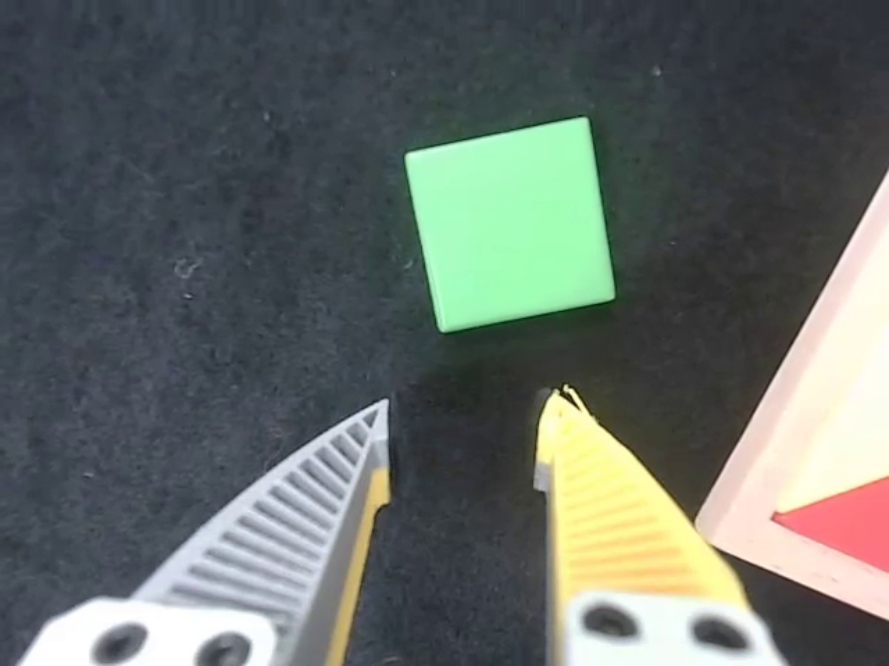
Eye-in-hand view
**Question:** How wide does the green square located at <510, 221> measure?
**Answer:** It's about 35 millimeters across.

